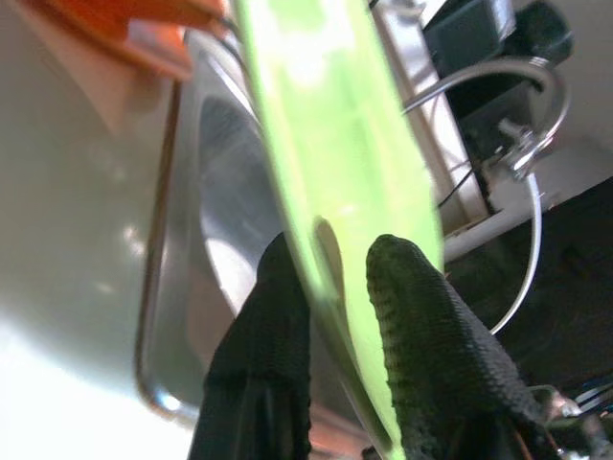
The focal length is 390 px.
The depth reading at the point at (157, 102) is 27 centimetres.
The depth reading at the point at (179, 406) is 15 centimetres.
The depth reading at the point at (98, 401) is 12 centimetres.
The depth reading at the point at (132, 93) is 25 centimetres.
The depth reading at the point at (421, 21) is 51 centimetres.
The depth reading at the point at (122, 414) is 13 centimetres.
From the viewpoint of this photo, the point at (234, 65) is 53 centimetres away.
